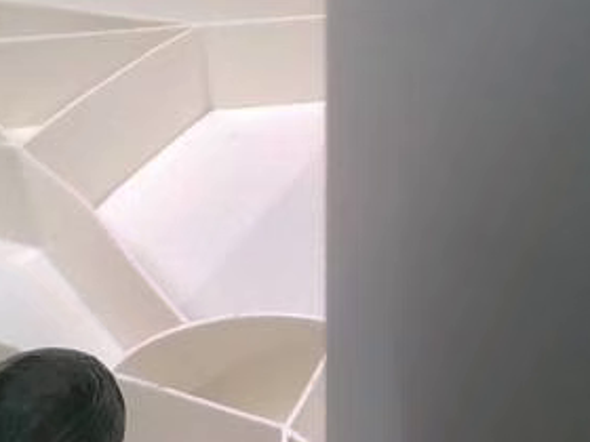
- What depth does the camera see the surface at (x=544, y=93) at? Use cm. Roughly is fine. Number only.
= 5
- For this image, determine the depth of the surface at (x=529, y=137). Use cm. Roughly is fine. Number only.
= 5
- Distance of the surface at (x=521, y=182) from the lens? Use cm. Roughly is fine. Number only.
= 5
- Does the gap between the lens and the surface at (x=548, y=24) exceed 6.8 cm?
= no
